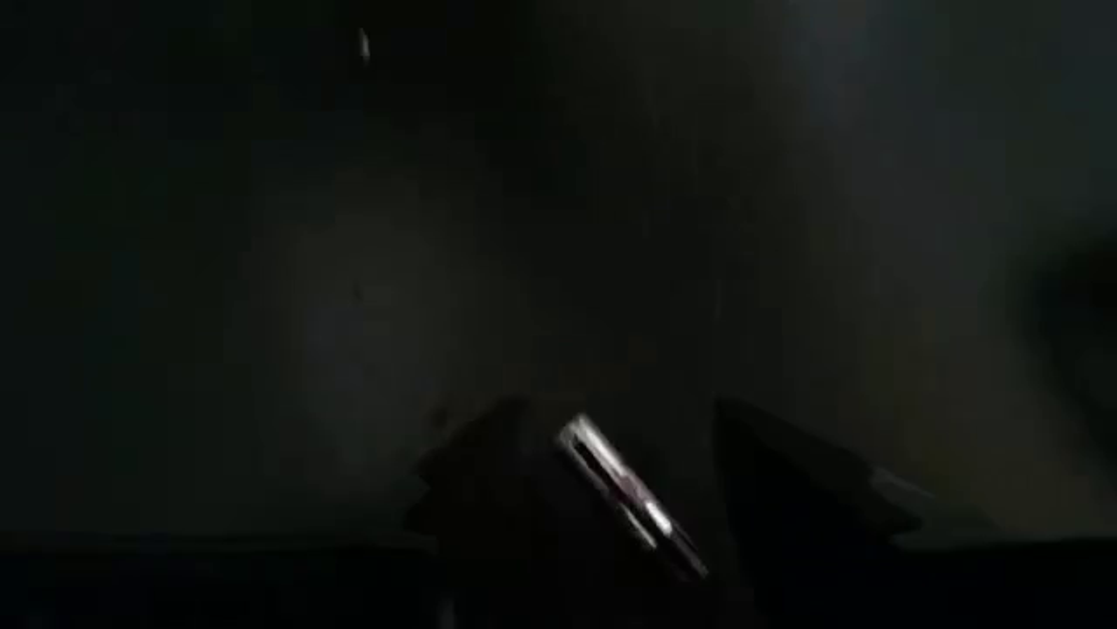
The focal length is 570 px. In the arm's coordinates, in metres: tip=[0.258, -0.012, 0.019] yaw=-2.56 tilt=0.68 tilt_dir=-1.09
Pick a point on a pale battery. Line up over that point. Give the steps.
Pale battery: at (615, 490)
Where the gripper would land: (597, 432)
Gap right in the image: about 0.004 m
Gap up in the image: about -0.014 m
Image right, in the arm's axes = (cos(yaw), sin(yaw)) = (cos(-2.56), sin(-2.56)) = (-0.836, -0.549)
Image up, in the arm's axes = (-sin(yaw), cos(yaw)) = (0.549, -0.836)
Move = gap right * image right + gap up * image up = 0.004 * (-0.836, -0.549) + (-0.014) * (0.549, -0.836) = (-0.011, 0.010) m
New position = tip + move = (0.258, -0.012) + (-0.011, 0.010) = (0.247, -0.002) m
Length of the move = sqrt((-0.011)^2 + 0.010^2) = 0.015 m
Already lined up (within 0.02 m)? 0.015 < 0.02, so yes
